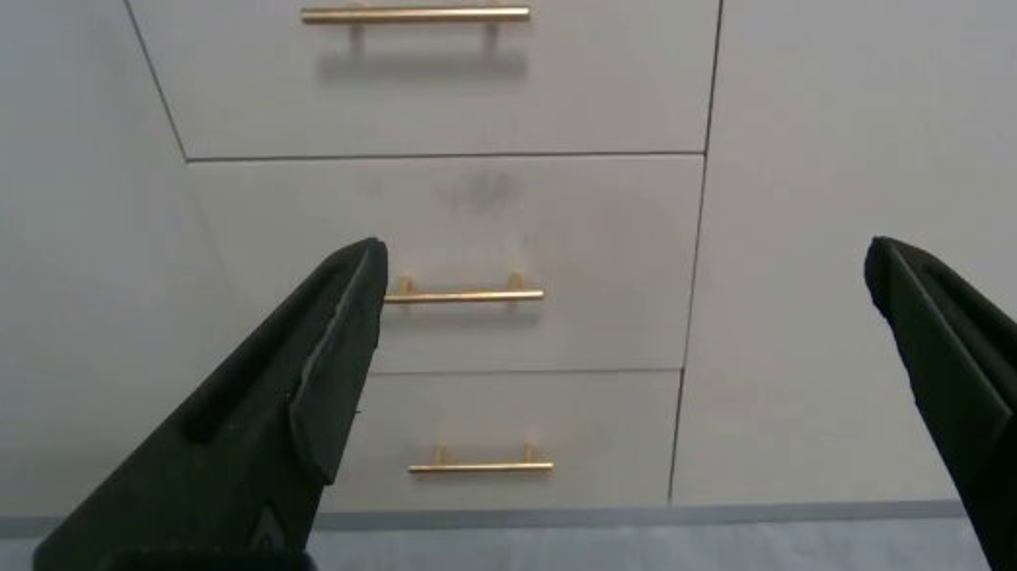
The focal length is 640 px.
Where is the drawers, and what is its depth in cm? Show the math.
Location: (451, 96)
Edges: (147, 38), (708, 38)
Apparent span = 708 - 147 = 561 px
Physical span ≈ 39.2 cm
Distance from the camera = focal length × physical span / apparent span = 640 × 39.2 / 561 = 44.7 cm
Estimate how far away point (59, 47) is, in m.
0.447
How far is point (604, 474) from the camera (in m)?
0.740
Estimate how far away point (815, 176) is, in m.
0.514
